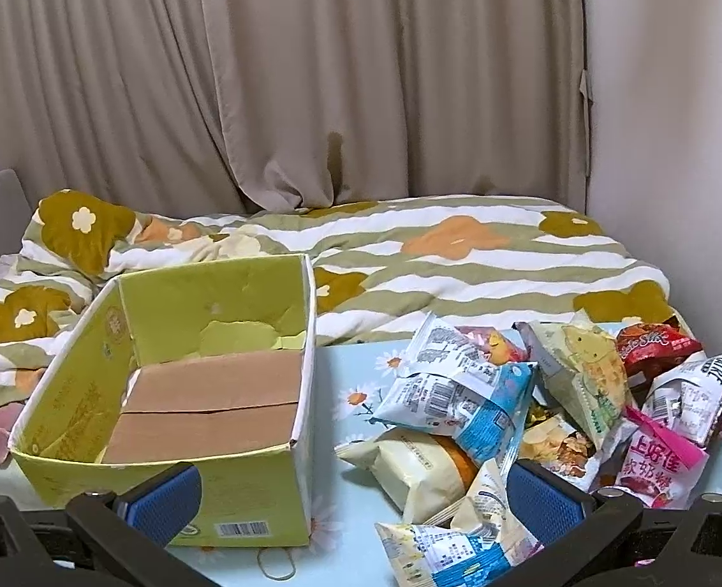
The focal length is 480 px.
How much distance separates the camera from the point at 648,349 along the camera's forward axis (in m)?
0.41

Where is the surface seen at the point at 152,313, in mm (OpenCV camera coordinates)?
(-260, 20, 554)

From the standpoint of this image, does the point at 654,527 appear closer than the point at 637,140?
Yes

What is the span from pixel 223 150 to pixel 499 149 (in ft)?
3.03

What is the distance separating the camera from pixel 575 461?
1.059ft

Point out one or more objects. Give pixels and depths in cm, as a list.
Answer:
- bedcover [426,259]: 113.8 cm
- box [209,399]: 51.2 cm

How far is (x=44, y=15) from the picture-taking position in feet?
3.80

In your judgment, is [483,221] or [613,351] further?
[483,221]

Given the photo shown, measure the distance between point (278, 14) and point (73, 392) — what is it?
51.42 inches

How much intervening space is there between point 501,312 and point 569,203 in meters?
0.88

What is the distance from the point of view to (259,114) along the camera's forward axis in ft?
4.68

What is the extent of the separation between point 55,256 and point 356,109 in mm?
1027

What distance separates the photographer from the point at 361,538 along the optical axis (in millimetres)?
358

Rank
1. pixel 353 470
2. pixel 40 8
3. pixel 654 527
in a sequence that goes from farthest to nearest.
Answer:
pixel 40 8 → pixel 353 470 → pixel 654 527

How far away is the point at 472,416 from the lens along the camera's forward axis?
1.157ft

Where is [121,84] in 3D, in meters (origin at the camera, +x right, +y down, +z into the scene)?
(-0.802, -0.742, 1.367)

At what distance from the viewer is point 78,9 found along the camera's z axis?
1.18m

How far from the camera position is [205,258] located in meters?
1.25
